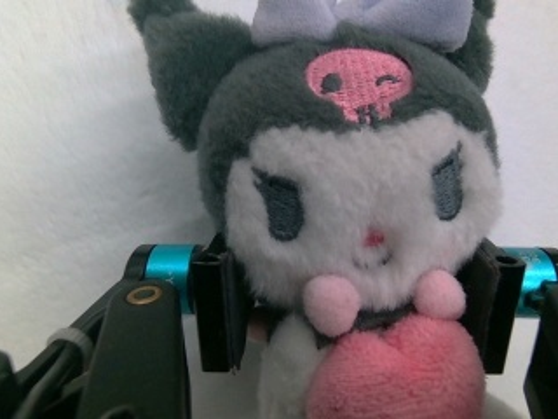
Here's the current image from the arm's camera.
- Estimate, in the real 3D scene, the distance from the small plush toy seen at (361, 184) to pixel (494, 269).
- around 3.5 centimeters
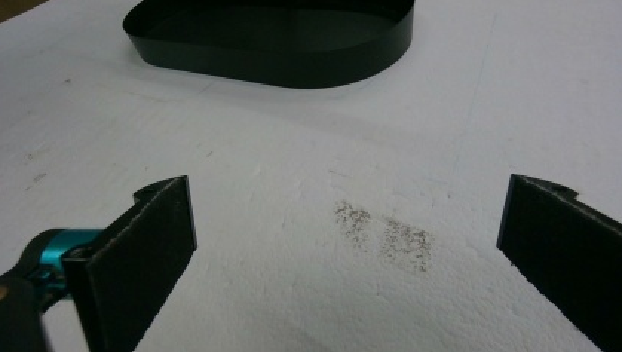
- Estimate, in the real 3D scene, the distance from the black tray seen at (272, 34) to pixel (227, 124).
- around 13.2 centimeters
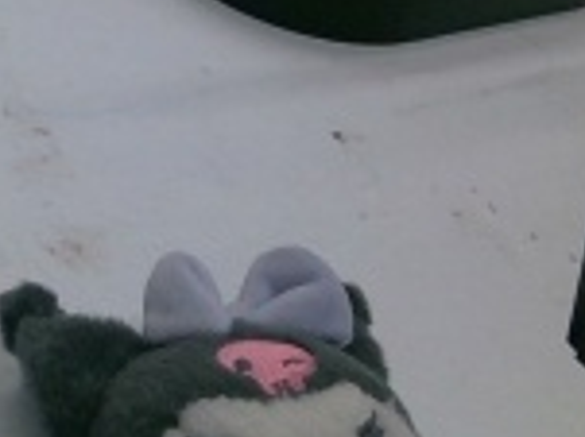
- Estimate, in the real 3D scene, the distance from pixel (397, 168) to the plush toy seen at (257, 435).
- around 18.8 centimeters
